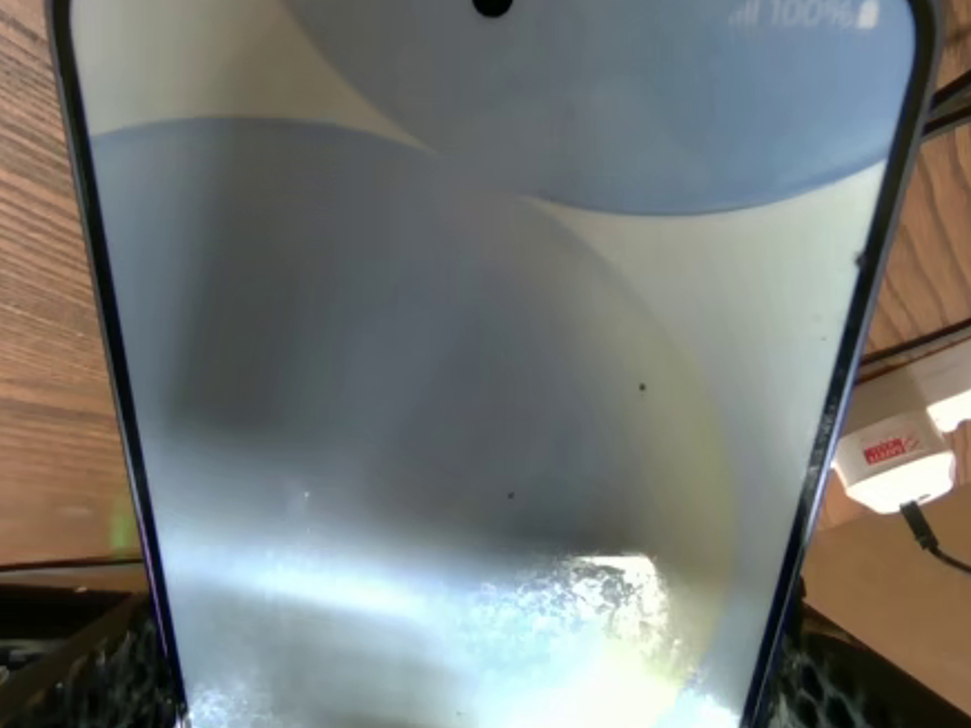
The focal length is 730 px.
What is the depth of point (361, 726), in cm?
9.4
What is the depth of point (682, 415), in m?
0.077
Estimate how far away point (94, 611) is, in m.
0.421
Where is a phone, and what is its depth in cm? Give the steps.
Pixel: (491, 205)
Endpoints: (112, 376), (851, 376)
Apparent span = 851 - 112 = 739 px
Physical span ≈ 7.7 cm
Distance from the camera = focal length * physical span / apparent span = 730 * 7.7 / 739 = 7.6 cm
